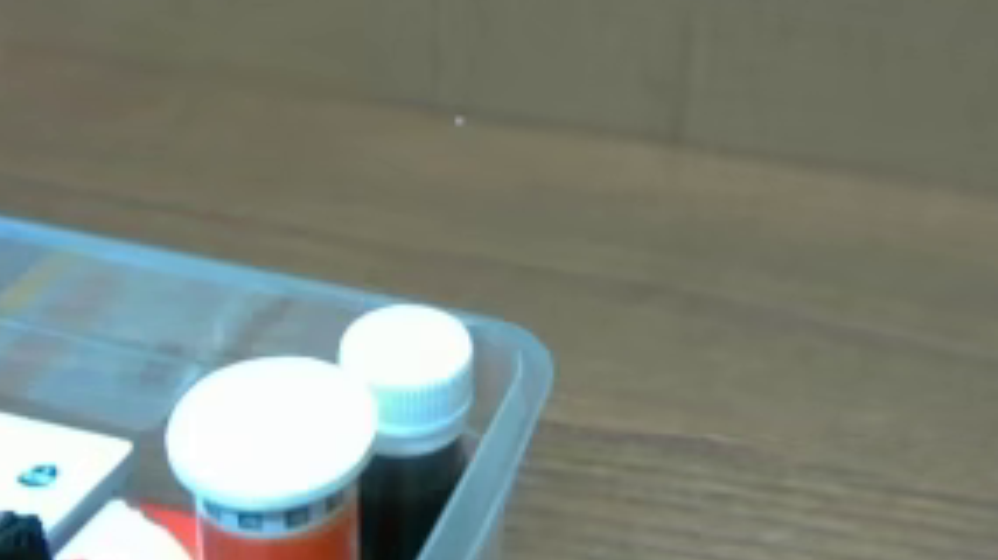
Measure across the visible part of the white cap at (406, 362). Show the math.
True span ≈ 3.3 cm
Opposite edges: (406, 306), (406, 453)
Span in pixels = 453 − 306 = 147 px
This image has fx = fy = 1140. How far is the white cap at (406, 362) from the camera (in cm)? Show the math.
Depth = focal length × true span ÷ span in pixels = 1140 × 3.3 ÷ 147 = 25.6 cm
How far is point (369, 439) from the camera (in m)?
0.190
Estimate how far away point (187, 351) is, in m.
0.322
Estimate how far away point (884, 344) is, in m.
0.472
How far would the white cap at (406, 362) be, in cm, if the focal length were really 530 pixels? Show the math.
Depth = focal length × true span ÷ span in pixels = 530 × 3.3 ÷ 147 = 11.9 cm
